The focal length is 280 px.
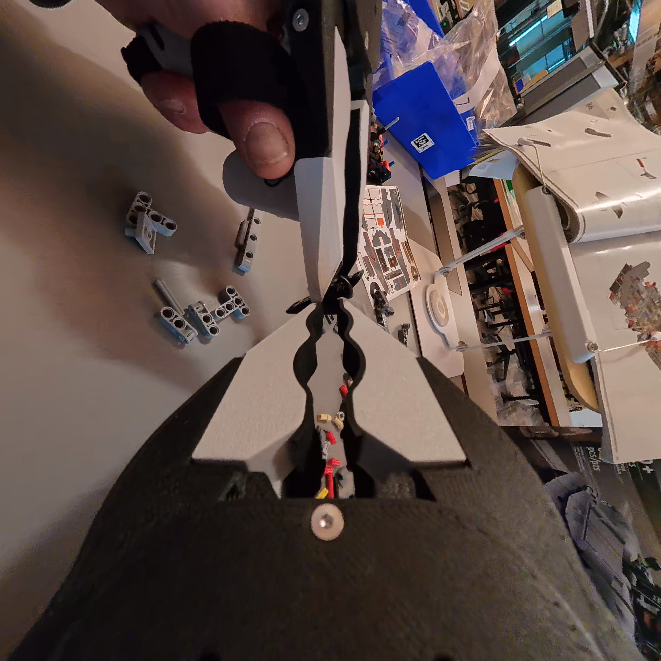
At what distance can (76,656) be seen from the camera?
0.036 m

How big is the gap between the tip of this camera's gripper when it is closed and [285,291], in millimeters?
89

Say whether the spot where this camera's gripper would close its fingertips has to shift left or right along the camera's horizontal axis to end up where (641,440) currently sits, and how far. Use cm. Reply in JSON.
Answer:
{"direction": "right", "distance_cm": 33.2}

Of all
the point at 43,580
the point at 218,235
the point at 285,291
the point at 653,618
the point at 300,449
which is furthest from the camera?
the point at 653,618

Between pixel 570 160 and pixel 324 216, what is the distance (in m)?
0.407

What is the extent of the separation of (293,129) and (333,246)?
47mm

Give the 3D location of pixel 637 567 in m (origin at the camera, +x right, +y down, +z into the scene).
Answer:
(0.407, 0.314, 0.367)

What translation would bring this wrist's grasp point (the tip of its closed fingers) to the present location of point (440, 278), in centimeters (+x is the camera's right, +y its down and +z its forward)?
(19.8, -8.0, 34.9)

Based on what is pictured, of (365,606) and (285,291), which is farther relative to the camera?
(285,291)

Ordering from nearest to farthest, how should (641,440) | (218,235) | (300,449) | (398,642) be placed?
(398,642), (300,449), (218,235), (641,440)

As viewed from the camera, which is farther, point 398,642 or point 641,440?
point 641,440

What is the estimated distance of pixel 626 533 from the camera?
1.234ft

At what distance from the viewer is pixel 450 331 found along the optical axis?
48.7 centimetres

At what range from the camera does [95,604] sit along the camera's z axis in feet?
0.132

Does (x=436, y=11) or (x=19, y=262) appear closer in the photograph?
(x=19, y=262)

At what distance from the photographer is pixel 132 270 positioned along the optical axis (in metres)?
0.152

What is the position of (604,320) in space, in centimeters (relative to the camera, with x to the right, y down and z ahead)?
(30.8, -1.1, 31.2)

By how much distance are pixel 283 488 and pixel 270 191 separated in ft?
0.597

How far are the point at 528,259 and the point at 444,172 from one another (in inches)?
62.54

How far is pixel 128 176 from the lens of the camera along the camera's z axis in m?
0.161

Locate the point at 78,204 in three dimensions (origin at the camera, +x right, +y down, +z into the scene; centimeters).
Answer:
(-12.8, -6.4, 14.1)

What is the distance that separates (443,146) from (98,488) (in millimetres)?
671

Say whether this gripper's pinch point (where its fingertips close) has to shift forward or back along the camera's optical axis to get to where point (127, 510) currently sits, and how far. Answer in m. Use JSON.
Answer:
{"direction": "back", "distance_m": 0.098}

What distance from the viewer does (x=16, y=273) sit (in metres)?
0.120

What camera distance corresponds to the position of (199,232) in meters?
0.186

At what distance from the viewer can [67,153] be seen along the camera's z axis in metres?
0.142

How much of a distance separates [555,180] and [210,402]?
1.427 ft
